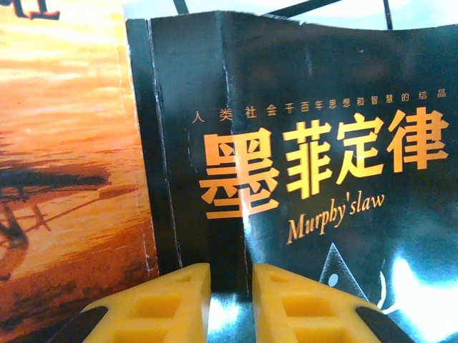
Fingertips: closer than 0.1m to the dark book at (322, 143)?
Yes

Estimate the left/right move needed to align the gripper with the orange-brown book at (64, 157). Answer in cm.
Best guess: 4.0cm to the left.

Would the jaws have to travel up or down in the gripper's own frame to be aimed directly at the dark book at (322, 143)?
Move the gripper up.

